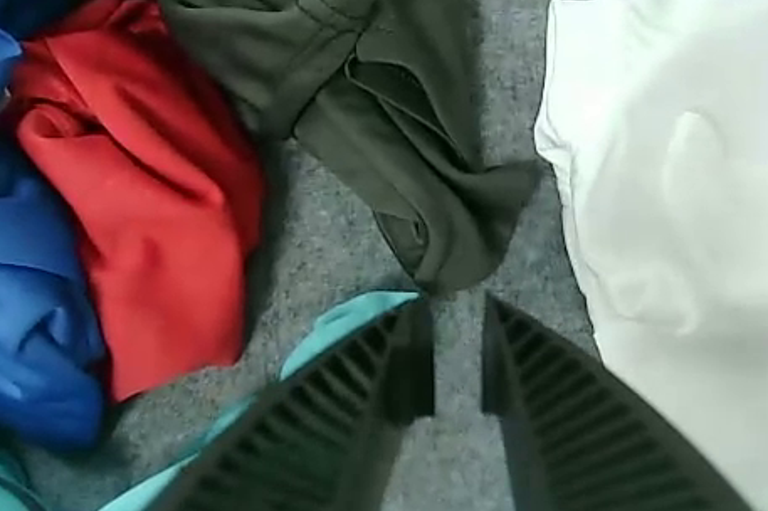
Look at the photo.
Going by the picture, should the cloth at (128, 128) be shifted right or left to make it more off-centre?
left
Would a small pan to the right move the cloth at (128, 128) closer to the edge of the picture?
yes
